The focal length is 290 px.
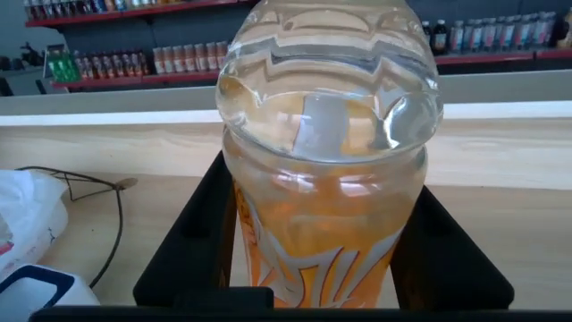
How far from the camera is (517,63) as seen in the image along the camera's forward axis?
1392 mm

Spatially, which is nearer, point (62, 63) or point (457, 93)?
point (457, 93)

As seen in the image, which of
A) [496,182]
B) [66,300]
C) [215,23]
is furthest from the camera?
[215,23]

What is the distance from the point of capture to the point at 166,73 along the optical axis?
1866 millimetres

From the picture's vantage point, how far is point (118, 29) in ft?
6.13

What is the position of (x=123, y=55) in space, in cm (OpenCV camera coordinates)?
(-98.7, -65.0, 181.5)

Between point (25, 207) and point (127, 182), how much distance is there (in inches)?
6.28

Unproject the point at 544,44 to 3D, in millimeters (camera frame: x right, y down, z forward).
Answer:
(1219, -542, 1355)

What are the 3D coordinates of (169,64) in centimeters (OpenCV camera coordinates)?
(-71.4, -60.3, 184.3)

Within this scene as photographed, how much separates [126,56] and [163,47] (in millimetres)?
232

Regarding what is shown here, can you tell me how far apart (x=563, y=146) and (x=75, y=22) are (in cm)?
239.0

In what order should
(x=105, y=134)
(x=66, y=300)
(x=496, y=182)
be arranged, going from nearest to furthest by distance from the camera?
(x=66, y=300) < (x=496, y=182) < (x=105, y=134)

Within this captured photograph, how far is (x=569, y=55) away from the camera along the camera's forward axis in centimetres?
129.6

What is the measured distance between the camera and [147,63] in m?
1.92

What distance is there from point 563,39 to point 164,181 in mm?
1770

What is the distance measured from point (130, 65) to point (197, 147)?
166.1cm

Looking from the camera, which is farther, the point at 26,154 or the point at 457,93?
the point at 26,154

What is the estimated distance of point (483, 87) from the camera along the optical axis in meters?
0.31

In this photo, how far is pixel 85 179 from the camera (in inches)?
23.70

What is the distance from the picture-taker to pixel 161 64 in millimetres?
1847

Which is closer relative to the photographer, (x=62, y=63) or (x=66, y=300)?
(x=66, y=300)

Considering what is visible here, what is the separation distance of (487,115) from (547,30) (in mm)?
1550

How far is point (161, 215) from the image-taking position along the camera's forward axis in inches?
18.18
